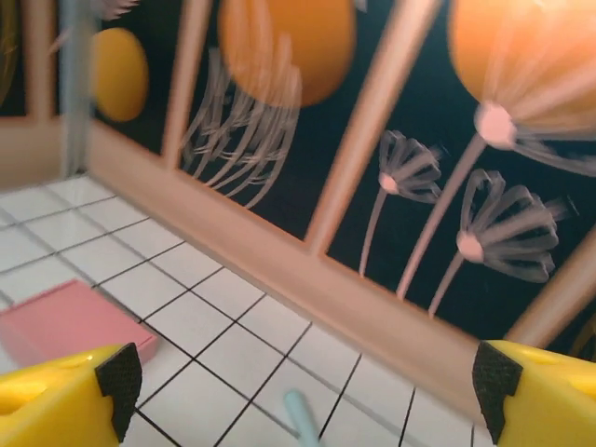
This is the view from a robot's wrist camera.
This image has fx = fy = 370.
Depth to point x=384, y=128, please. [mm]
roughly 540 millimetres
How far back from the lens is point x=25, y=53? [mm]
roughly 676 millimetres
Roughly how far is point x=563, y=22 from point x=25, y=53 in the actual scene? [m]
roughly 0.853 metres
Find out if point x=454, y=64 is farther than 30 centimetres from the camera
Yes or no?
yes
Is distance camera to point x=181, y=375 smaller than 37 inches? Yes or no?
yes
